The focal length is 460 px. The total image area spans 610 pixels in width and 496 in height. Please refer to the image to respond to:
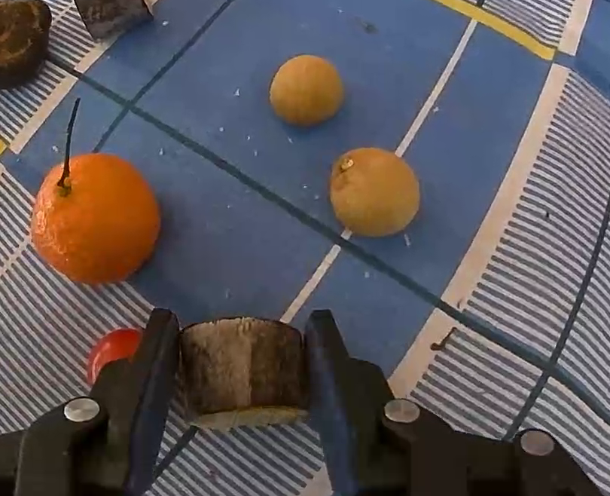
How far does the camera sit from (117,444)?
0.073 m

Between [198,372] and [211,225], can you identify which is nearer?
[198,372]

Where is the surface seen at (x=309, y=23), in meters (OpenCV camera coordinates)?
(0.004, -0.089, 0.170)

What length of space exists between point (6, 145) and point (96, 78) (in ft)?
0.164

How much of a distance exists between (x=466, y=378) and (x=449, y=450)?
0.197 ft

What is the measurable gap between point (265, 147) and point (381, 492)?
0.119m

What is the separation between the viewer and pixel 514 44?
15.8 centimetres

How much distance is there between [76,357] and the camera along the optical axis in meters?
0.139

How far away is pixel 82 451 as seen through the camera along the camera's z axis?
7.0cm

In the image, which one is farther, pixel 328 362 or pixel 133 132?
pixel 133 132

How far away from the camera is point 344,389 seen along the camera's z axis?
94 mm

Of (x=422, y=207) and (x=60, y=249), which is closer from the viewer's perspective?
(x=60, y=249)

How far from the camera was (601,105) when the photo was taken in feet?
0.484

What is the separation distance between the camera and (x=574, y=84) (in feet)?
0.495

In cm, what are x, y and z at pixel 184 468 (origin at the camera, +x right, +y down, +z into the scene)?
(-3.5, 6.9, 12.9)

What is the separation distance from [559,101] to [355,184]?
92 mm

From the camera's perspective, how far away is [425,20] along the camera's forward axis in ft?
0.542

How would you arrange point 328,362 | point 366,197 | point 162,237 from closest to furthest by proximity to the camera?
point 328,362 < point 366,197 < point 162,237

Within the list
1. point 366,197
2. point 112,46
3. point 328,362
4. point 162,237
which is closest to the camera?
point 328,362

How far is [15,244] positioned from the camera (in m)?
0.152

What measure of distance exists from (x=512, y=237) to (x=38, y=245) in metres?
0.150

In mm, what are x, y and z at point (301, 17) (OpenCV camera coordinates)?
(1, -93, 171)

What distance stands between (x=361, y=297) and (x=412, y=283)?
16mm
